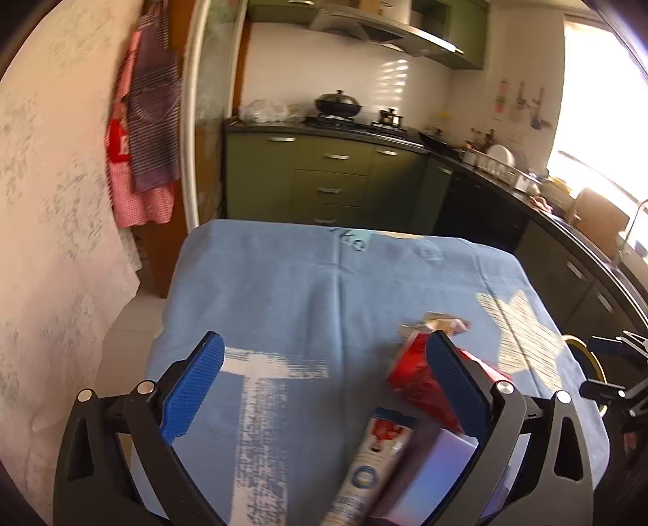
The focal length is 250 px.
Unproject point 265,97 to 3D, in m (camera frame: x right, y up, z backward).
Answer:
(-0.409, 1.233, -1.479)

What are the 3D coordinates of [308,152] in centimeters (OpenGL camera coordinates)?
(-7.6, 66.1, -133.1)

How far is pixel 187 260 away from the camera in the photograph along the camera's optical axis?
0.308m

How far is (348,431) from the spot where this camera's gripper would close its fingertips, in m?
0.112

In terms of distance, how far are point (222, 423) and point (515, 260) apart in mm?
586

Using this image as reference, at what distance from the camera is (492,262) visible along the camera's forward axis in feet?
1.331

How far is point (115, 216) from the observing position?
0.690 m

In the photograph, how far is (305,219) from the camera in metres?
1.579

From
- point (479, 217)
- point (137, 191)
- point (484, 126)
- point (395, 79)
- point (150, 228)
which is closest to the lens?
point (137, 191)

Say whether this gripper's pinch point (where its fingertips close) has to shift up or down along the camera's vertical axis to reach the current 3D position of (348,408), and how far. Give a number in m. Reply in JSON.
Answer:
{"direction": "down", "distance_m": 0.088}

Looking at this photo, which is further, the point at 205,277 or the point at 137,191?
the point at 137,191

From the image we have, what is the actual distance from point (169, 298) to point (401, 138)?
1689 mm

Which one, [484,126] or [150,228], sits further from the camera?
[484,126]

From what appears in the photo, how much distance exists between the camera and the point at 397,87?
155.0 cm

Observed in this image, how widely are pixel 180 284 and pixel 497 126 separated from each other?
205.3 centimetres

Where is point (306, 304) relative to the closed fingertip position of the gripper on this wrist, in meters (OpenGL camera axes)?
(-0.016, -0.009, -0.151)

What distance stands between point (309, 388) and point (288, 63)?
1963 millimetres

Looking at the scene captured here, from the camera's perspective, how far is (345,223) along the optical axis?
164.9 centimetres

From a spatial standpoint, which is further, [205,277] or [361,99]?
[361,99]

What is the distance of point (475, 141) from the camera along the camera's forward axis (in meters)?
1.406

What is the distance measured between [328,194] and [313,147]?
1.032 feet

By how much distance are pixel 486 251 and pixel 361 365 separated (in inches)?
14.84

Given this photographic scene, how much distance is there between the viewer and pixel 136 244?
3.007 feet

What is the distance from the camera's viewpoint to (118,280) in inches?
27.89

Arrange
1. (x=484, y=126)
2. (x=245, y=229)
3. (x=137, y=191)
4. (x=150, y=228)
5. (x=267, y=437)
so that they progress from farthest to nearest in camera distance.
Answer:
(x=484, y=126)
(x=150, y=228)
(x=137, y=191)
(x=245, y=229)
(x=267, y=437)

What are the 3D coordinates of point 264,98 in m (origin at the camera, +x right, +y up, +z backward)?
(-0.415, 1.225, -1.484)

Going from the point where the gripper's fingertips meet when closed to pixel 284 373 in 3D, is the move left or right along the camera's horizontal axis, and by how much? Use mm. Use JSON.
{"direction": "left", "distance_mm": 33}
